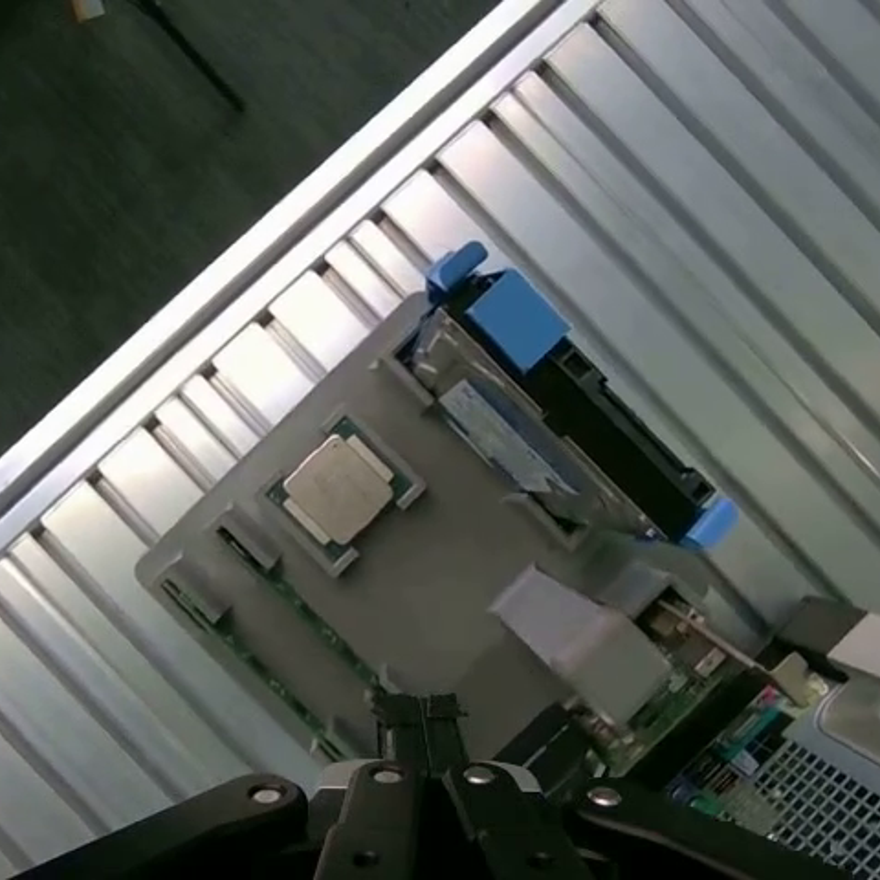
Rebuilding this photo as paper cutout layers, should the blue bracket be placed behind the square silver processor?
No
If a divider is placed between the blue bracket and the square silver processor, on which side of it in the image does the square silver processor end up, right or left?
Left
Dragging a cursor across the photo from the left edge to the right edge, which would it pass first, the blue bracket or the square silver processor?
The square silver processor
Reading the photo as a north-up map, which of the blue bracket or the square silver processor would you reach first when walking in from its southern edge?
The square silver processor
